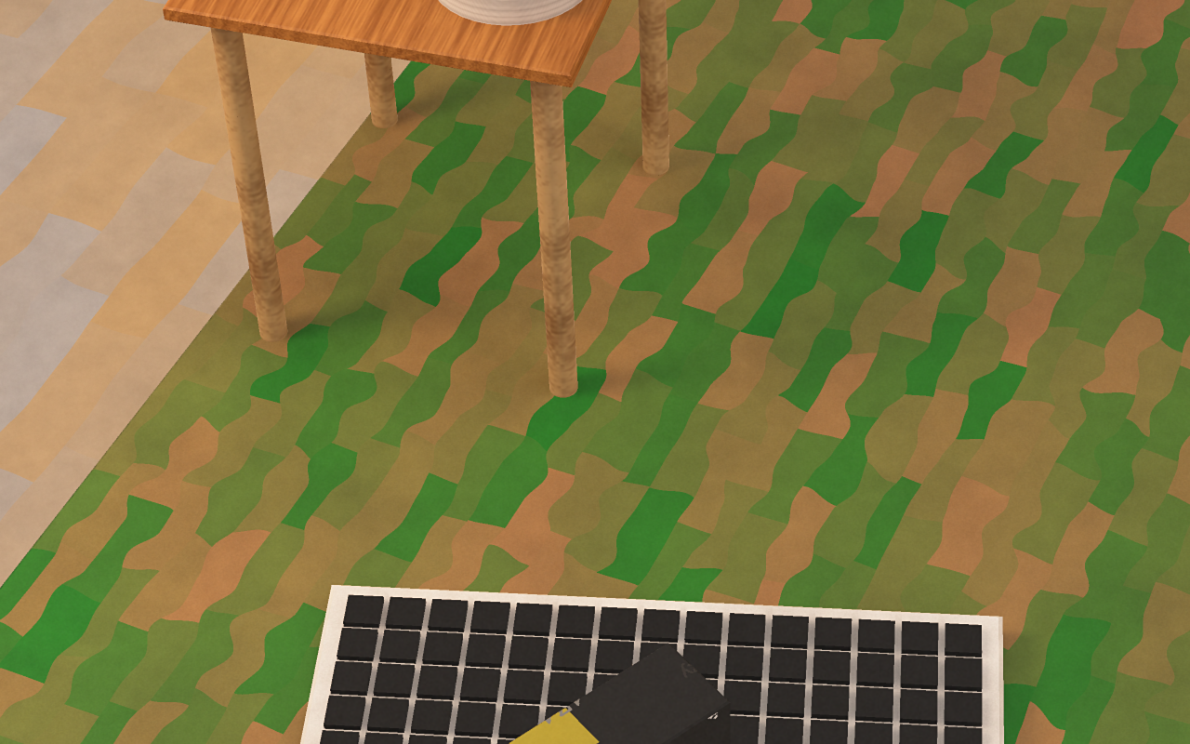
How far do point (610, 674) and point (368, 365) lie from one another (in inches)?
9.49

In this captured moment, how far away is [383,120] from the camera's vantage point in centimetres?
155.9

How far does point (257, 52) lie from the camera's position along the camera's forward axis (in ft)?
9.375

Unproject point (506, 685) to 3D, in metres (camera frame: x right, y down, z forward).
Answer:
(-0.039, 0.136, 1.274)

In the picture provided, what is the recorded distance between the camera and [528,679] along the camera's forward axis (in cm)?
127.7

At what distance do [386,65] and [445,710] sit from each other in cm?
40.9

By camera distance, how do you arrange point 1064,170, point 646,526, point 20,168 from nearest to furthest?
point 646,526 < point 1064,170 < point 20,168

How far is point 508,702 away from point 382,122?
1.333 ft

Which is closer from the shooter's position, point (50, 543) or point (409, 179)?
point (50, 543)

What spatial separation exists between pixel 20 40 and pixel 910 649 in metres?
1.805

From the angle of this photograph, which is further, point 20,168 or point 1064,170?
point 20,168

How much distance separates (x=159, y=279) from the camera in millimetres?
2637

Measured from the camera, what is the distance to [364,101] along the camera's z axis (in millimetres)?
2800

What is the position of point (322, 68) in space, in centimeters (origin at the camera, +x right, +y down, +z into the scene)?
(-26.4, -29.4, 283.7)

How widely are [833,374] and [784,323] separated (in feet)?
0.139

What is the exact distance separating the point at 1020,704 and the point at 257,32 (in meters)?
0.445

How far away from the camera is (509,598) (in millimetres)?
1313

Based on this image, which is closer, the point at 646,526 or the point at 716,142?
the point at 646,526

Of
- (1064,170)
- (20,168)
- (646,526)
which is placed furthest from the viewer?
(20,168)

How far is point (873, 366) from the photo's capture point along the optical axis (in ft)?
4.680

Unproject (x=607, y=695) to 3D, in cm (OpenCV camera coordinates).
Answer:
(0.5, 12.0, 108.4)

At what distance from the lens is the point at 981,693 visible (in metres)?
1.263

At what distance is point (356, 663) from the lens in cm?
128.6
